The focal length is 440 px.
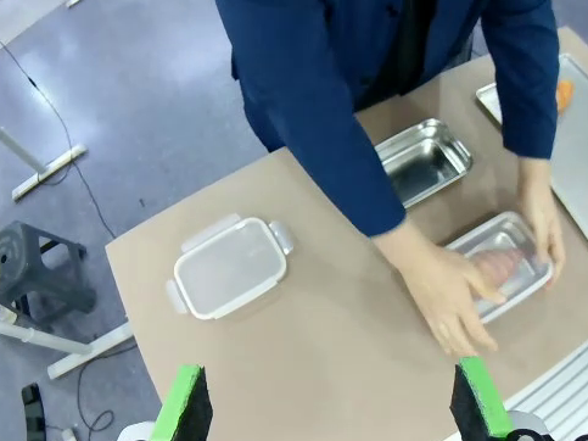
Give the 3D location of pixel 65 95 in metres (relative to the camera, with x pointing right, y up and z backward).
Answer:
(-1.347, 0.742, -2.291)

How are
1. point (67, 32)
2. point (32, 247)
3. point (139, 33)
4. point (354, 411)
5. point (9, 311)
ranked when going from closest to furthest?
point (354, 411) → point (32, 247) → point (9, 311) → point (139, 33) → point (67, 32)

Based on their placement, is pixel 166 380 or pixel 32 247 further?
pixel 32 247

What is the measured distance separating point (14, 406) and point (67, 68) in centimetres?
193.1

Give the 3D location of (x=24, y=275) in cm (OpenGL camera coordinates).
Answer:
(-100.4, -18.7, -142.3)

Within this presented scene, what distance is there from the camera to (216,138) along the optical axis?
1.99 metres

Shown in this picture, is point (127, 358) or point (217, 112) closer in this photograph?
point (127, 358)

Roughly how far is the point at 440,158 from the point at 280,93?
1.276ft

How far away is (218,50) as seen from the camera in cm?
221.0

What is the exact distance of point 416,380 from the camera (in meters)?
0.65

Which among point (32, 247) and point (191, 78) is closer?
point (32, 247)

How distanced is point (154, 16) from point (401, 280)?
2.43m

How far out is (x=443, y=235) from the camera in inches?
28.84

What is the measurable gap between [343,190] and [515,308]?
0.37m

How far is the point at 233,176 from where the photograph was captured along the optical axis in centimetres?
84.1

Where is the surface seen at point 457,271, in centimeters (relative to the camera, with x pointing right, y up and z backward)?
(22.2, -6.8, -57.1)

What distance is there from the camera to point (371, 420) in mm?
632

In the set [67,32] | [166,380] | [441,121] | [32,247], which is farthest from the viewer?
[67,32]

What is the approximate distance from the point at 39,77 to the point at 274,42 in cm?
262.0

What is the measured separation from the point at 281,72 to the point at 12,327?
4.058ft

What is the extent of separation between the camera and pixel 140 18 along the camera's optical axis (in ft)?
8.05

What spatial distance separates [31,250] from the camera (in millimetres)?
1472

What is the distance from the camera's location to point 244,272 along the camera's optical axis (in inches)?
29.76
